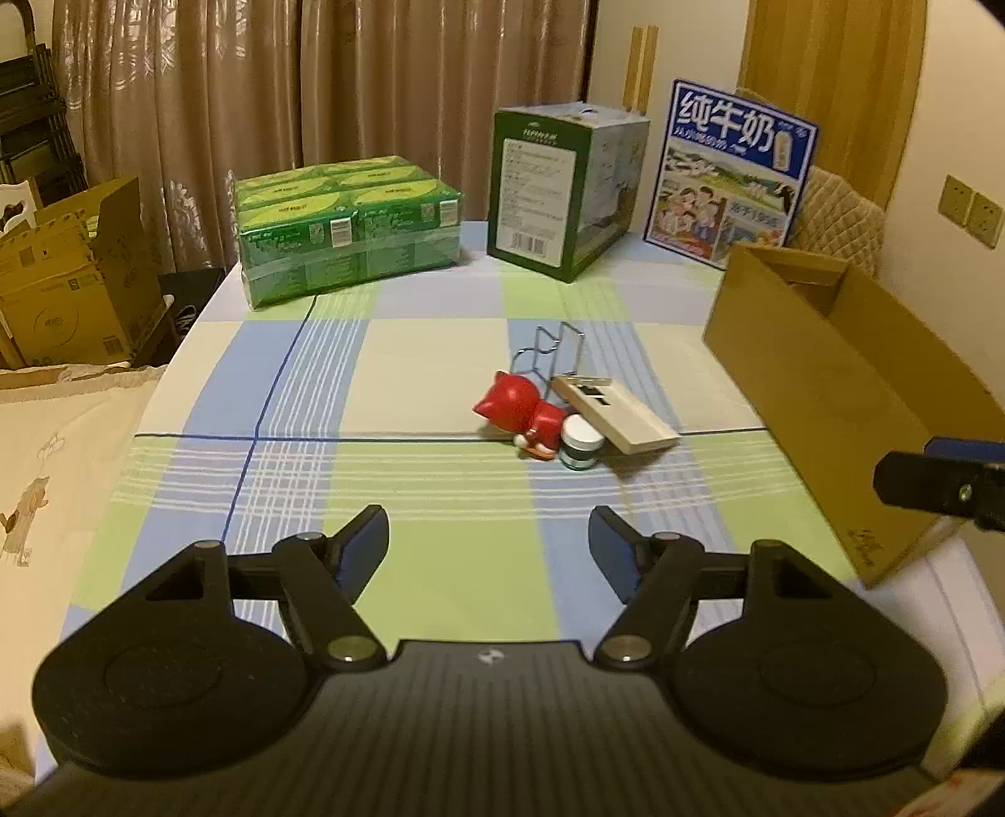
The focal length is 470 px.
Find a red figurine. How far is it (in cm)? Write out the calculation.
Location: (514, 406)
Endpoints: (491, 387), (558, 442)
Apparent size = sqrt((558 - 491)**2 + (442 - 387)**2) = 87 px
Actual size ~ 6.5 cm
Depth = focal length * actual size / apparent size = 470 * 6.5 / 87 = 35.1 cm
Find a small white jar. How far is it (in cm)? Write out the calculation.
Location: (581, 440)
Endpoints: (570, 469), (587, 421)
Apparent size = sqrt((587 - 570)**2 + (469 - 421)**2) = 51 px
Actual size ~ 3.8 cm
Depth = focal length * actual size / apparent size = 470 * 3.8 / 51 = 35.0 cm
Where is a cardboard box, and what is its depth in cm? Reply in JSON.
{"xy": [849, 381], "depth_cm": 28.5}
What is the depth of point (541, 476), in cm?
34.6
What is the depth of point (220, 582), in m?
0.071
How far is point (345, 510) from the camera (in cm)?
30.8
